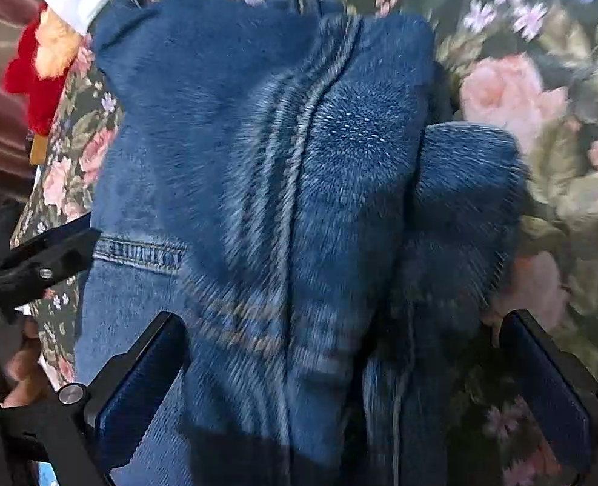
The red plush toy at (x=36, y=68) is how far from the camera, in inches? 17.3
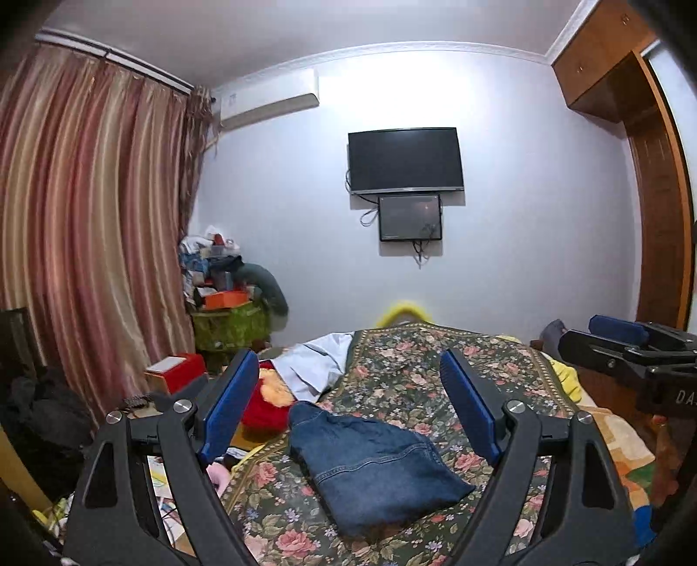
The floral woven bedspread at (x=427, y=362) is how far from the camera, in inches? 34.9
